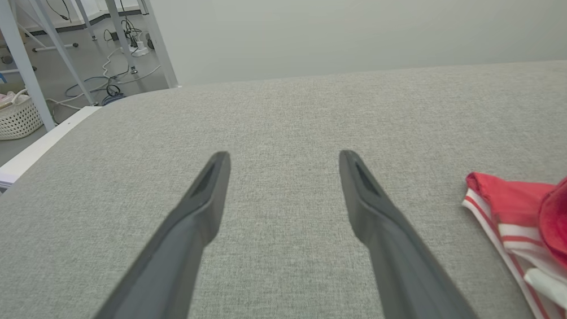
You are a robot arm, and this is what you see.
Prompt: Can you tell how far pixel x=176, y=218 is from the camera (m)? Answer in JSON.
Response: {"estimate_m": 0.073}

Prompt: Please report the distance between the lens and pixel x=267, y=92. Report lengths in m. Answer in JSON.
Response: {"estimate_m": 0.375}

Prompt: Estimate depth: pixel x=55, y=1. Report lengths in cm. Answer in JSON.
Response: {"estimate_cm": 198.6}

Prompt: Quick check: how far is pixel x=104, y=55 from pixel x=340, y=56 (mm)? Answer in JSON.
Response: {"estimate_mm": 1935}

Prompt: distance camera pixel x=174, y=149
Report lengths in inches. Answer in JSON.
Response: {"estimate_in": 11.6}

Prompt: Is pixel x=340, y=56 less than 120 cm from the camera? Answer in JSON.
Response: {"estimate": true}

